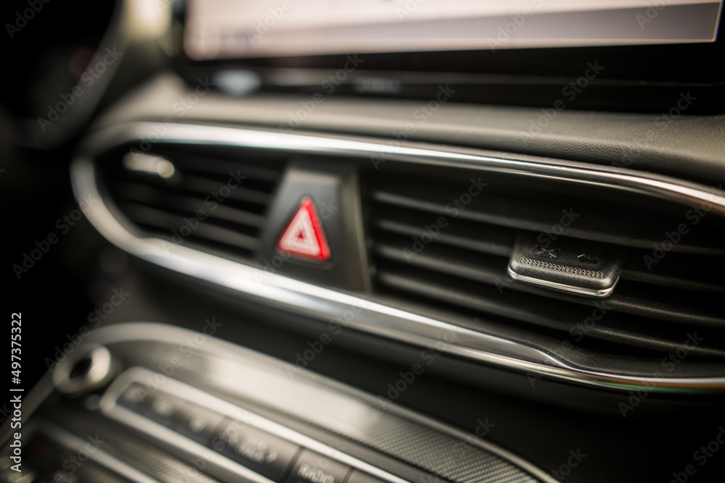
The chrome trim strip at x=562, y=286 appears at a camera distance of 19.6 cm.
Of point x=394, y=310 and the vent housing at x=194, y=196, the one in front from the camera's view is point x=394, y=310.
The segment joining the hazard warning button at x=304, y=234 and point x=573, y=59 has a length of 13.2 cm.
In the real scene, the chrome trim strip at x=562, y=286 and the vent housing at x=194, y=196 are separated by 19.3 cm, point to point.
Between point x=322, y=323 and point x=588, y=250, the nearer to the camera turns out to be point x=588, y=250.
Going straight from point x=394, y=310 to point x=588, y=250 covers 8.1 cm.
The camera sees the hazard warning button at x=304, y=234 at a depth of 24.8 cm.
